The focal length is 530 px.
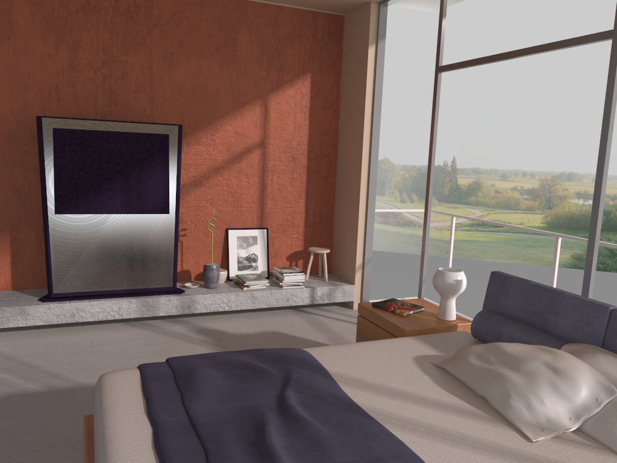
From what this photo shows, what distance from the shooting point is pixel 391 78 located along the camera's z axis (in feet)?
71.4

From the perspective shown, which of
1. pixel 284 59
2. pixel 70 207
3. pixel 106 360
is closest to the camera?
pixel 106 360

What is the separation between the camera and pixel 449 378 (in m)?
2.64

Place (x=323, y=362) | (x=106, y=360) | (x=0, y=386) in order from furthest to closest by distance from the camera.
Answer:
1. (x=106, y=360)
2. (x=0, y=386)
3. (x=323, y=362)

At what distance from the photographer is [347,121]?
580 cm

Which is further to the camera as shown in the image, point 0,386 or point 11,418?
point 0,386

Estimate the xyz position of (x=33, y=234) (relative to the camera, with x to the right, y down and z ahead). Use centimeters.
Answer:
(-255, 3, 495)

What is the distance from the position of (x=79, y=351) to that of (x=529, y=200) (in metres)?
19.7

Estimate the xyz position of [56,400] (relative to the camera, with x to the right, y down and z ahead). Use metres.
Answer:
(-1.62, 1.08, 3.44)

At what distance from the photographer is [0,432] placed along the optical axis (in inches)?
119

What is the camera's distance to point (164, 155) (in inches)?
193

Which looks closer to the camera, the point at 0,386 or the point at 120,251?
the point at 0,386

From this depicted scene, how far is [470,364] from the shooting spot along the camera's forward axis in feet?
8.48

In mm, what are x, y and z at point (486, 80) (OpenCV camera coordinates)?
(6918, -5865, 20762)

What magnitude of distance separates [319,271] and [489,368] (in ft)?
11.8

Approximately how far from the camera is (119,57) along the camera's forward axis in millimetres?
5007

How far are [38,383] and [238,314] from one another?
2080mm

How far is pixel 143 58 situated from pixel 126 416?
3.88m

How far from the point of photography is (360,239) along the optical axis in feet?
18.6

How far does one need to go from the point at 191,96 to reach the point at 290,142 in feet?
3.78

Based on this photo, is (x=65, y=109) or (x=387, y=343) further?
(x=65, y=109)

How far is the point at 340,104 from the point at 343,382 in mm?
4016

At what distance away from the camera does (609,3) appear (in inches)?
759
